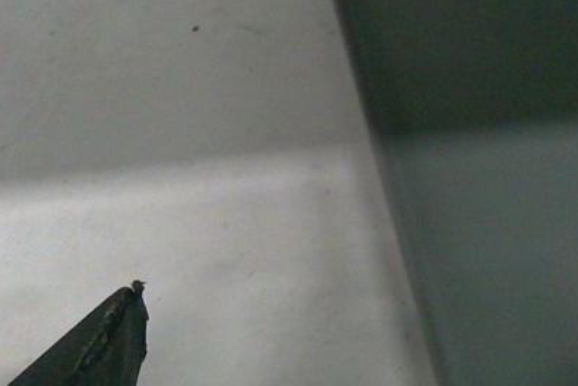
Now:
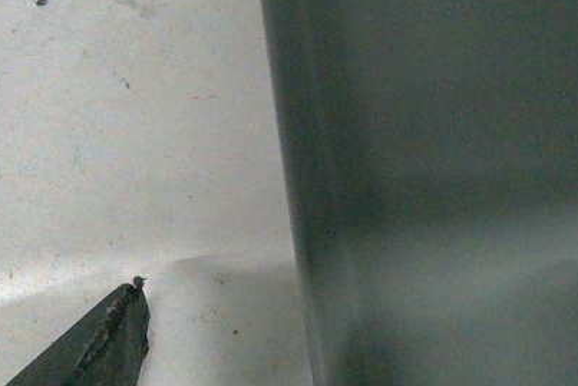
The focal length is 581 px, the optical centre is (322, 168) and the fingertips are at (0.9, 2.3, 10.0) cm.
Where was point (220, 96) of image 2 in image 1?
[311, 75]
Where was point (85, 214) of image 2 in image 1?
[232, 134]
